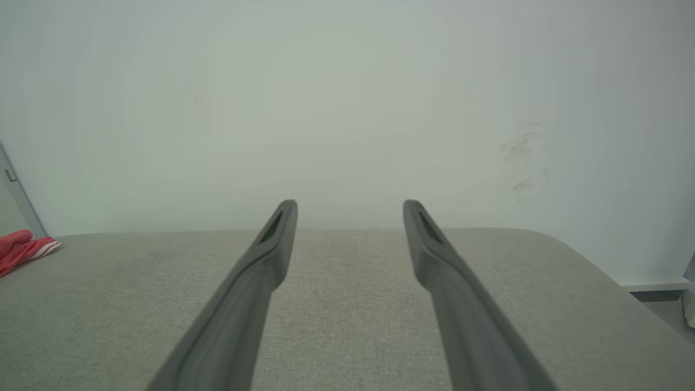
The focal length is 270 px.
How far is the spot at pixel (x=604, y=365) from where the picture was taken? [millimetres] Just the number.
233

Check whether the distance from the camera to the spot at pixel (x=399, y=14) exceeds 1000 mm.
No

Tell me the distance between the spot at pixel (x=270, y=66) and the spot at pixel (x=604, y=365). [millimetres] Just the number.
690

Of the spot at pixel (x=138, y=246) and the spot at pixel (x=270, y=66), which lies nearer to the camera?
spot at pixel (x=138, y=246)

How far into the scene is the spot at pixel (x=531, y=256), counting from the camera? [millimetres] Just the number.
398

Could you work out the distance between the spot at pixel (x=531, y=256) and the spot at pixel (x=399, y=14)? [millimetres] Just the number.
504

how far away is the spot at pixel (x=449, y=335) from the camera in this shot
[millimetres] Just the number.
66

